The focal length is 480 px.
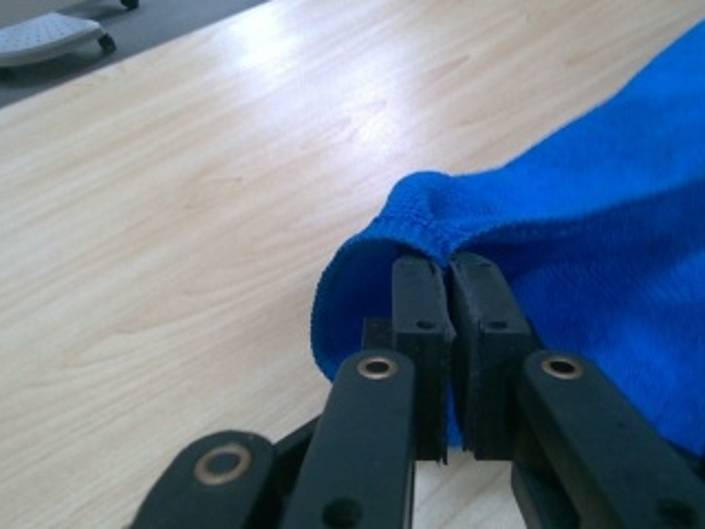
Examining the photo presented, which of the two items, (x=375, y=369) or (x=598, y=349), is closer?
(x=375, y=369)

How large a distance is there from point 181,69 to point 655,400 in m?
0.349

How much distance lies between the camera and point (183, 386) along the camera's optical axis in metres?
0.188

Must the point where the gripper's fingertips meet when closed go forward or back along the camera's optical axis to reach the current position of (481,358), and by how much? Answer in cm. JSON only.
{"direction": "back", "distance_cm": 3.5}

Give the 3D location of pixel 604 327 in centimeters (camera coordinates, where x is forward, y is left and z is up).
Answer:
(16.7, -9.2, -2.3)

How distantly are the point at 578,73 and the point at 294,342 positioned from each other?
0.780 feet

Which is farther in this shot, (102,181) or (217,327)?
(102,181)

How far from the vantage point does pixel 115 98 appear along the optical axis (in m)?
0.335

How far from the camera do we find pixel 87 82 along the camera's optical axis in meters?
0.353

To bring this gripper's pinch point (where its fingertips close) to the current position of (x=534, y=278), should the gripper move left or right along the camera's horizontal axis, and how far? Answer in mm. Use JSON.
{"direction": "right", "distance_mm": 49}

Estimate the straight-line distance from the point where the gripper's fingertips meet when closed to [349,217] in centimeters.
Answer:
12.6

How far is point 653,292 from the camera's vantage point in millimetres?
170

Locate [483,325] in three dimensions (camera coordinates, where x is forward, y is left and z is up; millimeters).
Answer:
(78, -22, -10)

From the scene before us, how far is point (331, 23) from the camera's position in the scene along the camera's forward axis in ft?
1.198

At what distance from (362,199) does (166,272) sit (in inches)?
3.85

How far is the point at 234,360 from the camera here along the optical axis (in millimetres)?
192

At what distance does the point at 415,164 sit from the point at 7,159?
0.245 m

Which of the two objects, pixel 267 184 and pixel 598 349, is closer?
pixel 598 349

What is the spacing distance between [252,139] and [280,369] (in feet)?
0.497

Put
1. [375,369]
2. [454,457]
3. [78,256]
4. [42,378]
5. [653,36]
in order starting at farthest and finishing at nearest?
[653,36], [78,256], [42,378], [454,457], [375,369]

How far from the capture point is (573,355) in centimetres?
7.0

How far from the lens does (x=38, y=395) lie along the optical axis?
0.642 ft

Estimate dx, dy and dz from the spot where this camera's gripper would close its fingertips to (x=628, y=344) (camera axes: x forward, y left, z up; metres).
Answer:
(0.050, -0.080, -0.021)

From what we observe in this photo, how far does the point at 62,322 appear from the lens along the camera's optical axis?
0.217 m

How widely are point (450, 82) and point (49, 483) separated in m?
0.279

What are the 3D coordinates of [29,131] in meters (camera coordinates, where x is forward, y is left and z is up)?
(0.321, 0.205, 0.085)

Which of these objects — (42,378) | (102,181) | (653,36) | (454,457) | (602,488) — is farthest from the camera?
(653,36)
